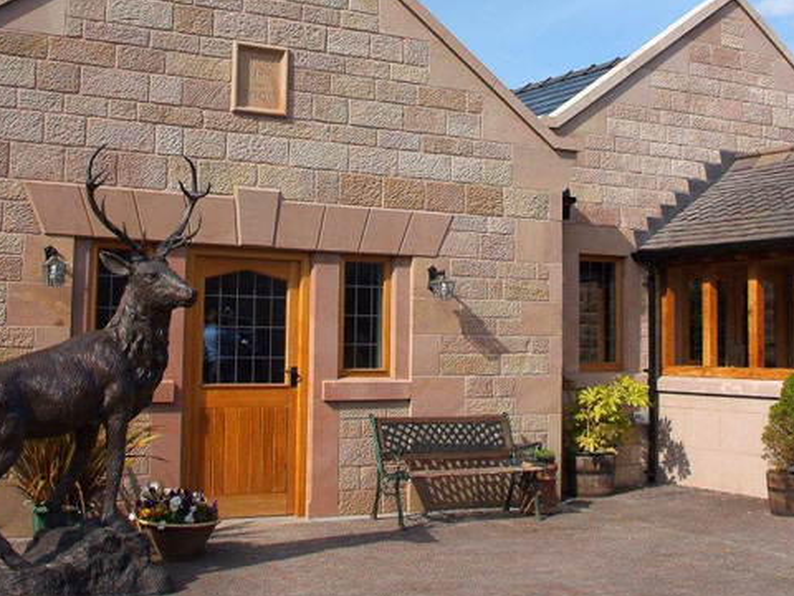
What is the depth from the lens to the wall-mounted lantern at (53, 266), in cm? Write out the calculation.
Edge pixels: (52, 245), (52, 287)
Real size across the line of sight ≈ 34.9 cm
Apparent size = 287 - 245 = 42 px
Focal length ≈ 1270 px
Distance = focal length × real size / apparent size = 1270 × 34.9 / 42 = 1055.3 cm
